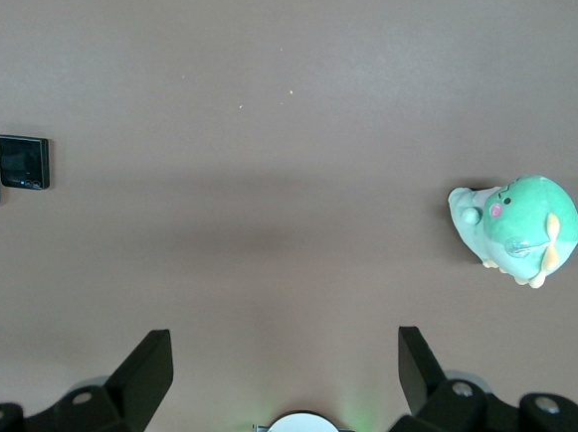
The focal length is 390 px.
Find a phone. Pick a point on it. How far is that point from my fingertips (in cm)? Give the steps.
Where the fingertips would meet: at (285, 335), depth ~ 16.4 cm
Phone: at (23, 161), depth ~ 61.0 cm
Ahead = object depth - fingertip depth = 61.0 - 16.4 = 44.6 cm
Right of the fingertips ~ -44.9 cm
Down from the fingertips ~ -11.4 cm
Total distance = sqrt(ahead**2 + right**2 + down**2) = sqrt(44.6**2 + (-44.9)**2 + (-11.4)**2) = 64.3 cm
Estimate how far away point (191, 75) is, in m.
0.585
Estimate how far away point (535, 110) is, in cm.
56.9
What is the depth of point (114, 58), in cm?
58.5
